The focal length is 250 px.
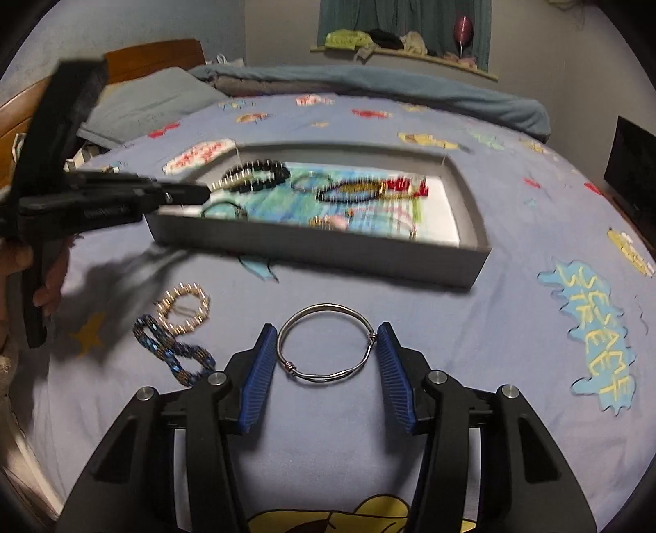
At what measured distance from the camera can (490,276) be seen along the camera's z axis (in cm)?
16.3

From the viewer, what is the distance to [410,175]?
0.287m

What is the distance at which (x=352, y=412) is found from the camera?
0.103m

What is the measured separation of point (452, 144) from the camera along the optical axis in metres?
0.424

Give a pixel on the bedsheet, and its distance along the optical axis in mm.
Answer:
(472,336), 129 mm

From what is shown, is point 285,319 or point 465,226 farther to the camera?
point 465,226

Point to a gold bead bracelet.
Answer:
[185,308]

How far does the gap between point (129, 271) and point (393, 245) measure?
0.738 feet

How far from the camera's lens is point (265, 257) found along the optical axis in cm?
18.5

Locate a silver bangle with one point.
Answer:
[326, 345]

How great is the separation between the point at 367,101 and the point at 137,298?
992 millimetres

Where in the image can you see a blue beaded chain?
[172, 351]

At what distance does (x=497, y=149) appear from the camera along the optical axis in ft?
1.473

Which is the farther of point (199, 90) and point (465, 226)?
point (199, 90)

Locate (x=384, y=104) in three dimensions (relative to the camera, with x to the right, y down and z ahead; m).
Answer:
(0.221, -0.606, 0.772)

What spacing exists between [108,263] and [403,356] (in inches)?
10.97

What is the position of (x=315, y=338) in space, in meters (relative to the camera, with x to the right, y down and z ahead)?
(-0.005, 0.038, 0.134)

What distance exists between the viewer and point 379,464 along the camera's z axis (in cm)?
8.4

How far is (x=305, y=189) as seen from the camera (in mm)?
268

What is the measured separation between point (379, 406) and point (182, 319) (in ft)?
0.425

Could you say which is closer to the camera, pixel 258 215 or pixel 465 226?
pixel 465 226
